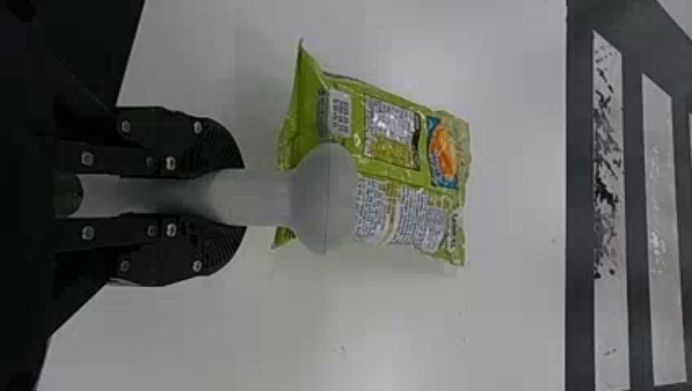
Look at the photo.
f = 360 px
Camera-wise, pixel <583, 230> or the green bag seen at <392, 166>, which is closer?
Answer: The green bag seen at <392, 166>.
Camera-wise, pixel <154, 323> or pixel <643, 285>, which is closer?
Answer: Pixel <154, 323>.
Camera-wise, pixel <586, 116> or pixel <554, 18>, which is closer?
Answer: Pixel <554, 18>.
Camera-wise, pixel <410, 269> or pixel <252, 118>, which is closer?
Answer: Pixel <252, 118>.
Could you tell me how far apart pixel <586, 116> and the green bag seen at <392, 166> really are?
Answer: 239.6 centimetres.
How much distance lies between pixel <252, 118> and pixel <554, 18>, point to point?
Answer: 57.4 centimetres.
